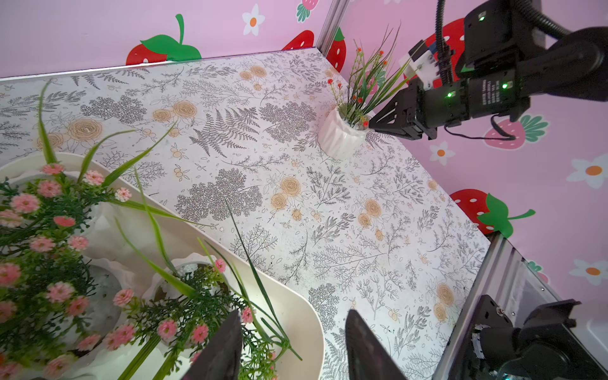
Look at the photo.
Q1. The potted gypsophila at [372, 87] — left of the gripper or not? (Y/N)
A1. N

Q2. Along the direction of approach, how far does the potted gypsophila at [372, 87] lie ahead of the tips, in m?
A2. 0.376 metres

